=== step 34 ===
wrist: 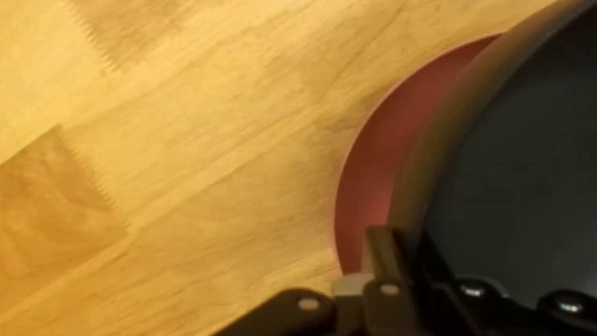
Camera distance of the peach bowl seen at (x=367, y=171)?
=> From the viewpoint of this photo, the peach bowl seen at (x=367, y=171) is 30.5 cm away.
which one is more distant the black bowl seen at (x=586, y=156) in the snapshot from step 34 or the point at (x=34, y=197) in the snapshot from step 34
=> Seen from the camera, of the black bowl seen at (x=586, y=156) in the snapshot from step 34 and the point at (x=34, y=197) in the snapshot from step 34 the further one is the point at (x=34, y=197) in the snapshot from step 34.
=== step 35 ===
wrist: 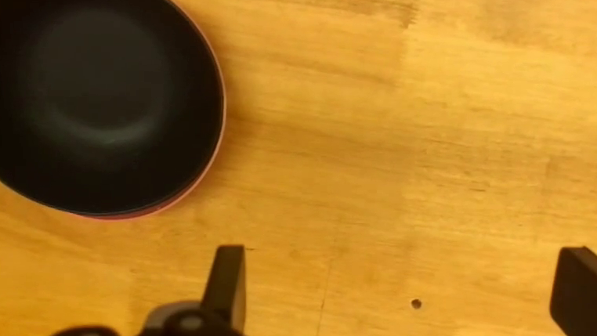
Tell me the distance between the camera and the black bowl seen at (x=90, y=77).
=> The black bowl seen at (x=90, y=77) appears at a camera distance of 45.1 cm.
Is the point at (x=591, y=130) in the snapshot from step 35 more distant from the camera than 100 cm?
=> No
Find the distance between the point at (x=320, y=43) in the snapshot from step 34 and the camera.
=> From where the picture was taken, the point at (x=320, y=43) in the snapshot from step 34 is about 31.1 cm away.
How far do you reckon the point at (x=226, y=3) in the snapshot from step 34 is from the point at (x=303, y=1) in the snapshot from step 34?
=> As the crow flies, the point at (x=226, y=3) in the snapshot from step 34 to the point at (x=303, y=1) in the snapshot from step 34 is 4.1 cm.
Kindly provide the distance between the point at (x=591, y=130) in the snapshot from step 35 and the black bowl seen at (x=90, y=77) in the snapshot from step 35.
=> The point at (x=591, y=130) in the snapshot from step 35 and the black bowl seen at (x=90, y=77) in the snapshot from step 35 are 39.8 cm apart.
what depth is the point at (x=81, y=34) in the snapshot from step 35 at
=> The point at (x=81, y=34) in the snapshot from step 35 is at a depth of 44.2 cm.
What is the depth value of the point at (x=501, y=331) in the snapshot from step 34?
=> From the look of it, the point at (x=501, y=331) in the snapshot from step 34 is 10.2 cm from the camera.
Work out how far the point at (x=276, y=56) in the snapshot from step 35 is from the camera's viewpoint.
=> In camera coordinates, the point at (x=276, y=56) in the snapshot from step 35 has a depth of 45.7 cm.
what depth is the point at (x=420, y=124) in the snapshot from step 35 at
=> The distance from the camera to the point at (x=420, y=124) in the snapshot from step 35 comes out to 46.5 cm.
